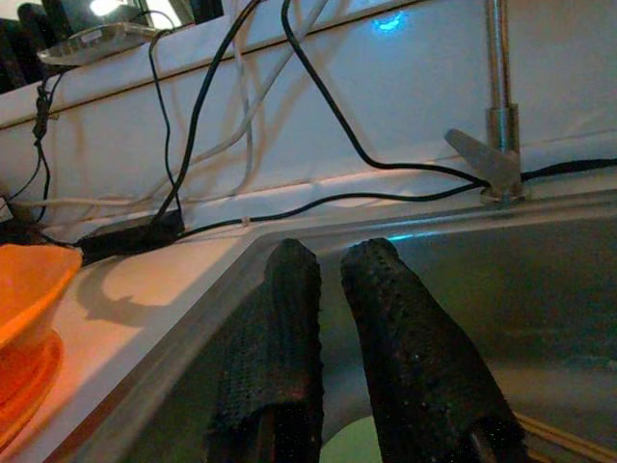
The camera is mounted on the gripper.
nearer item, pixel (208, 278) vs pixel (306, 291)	pixel (306, 291)
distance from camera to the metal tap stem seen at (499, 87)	339 millimetres
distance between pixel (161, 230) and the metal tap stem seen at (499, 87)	417 millimetres
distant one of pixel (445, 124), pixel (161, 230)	pixel (161, 230)
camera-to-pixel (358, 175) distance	447 millimetres
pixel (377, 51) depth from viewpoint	393 millimetres
